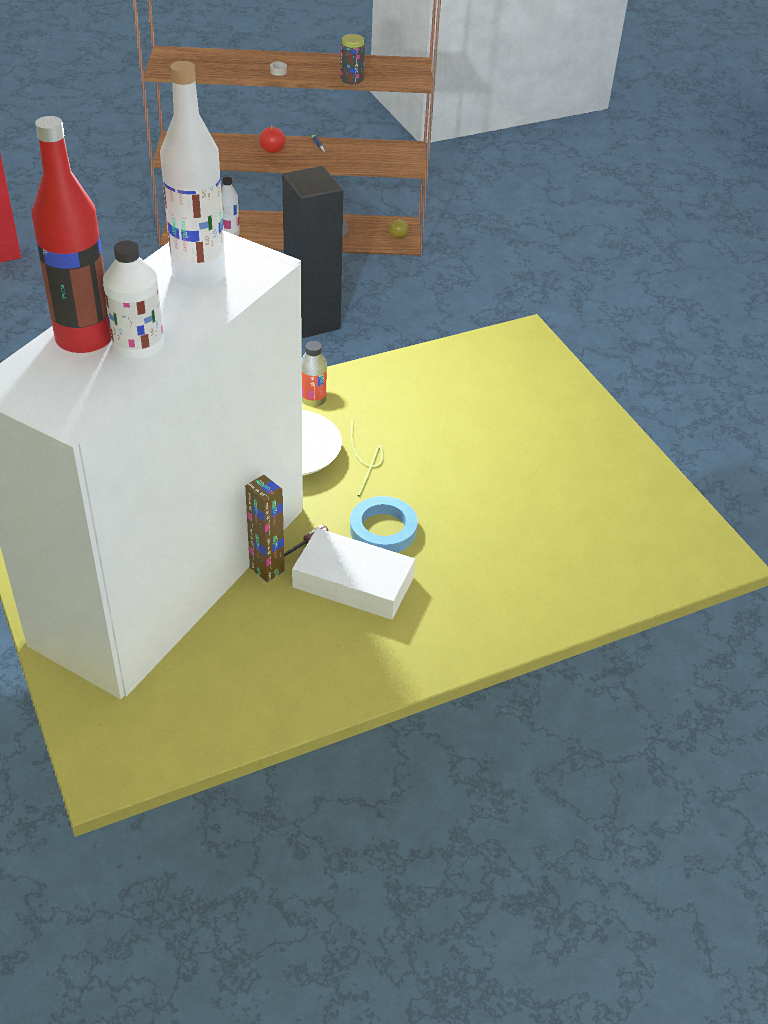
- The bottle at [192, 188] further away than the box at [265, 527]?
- no
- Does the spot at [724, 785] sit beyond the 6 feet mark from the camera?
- yes
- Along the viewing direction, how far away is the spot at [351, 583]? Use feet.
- Depth: 6.2 feet.
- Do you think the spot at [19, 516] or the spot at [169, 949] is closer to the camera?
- The spot at [19, 516], I think.
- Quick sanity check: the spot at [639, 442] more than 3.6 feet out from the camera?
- yes
